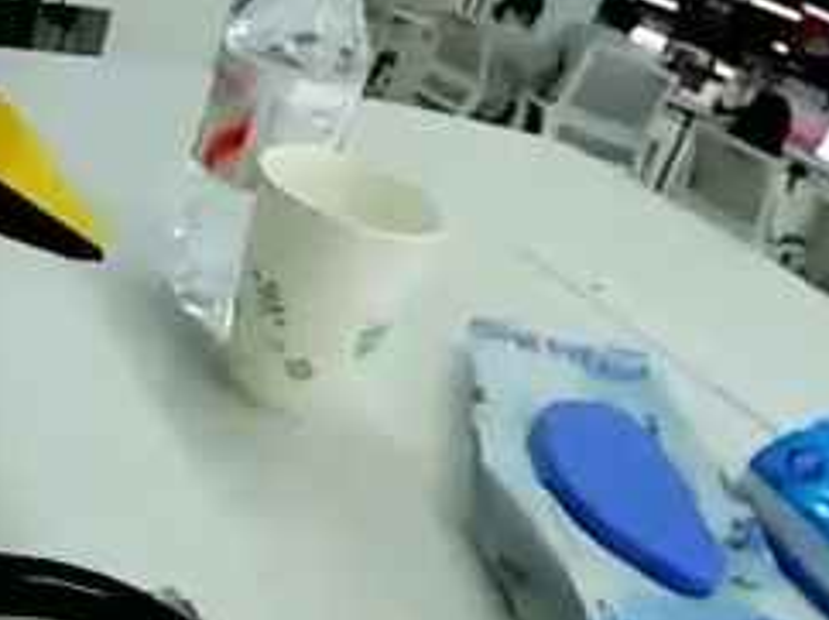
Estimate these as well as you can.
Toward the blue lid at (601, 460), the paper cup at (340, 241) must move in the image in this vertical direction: down.
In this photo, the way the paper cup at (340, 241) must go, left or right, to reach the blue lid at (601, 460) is right.
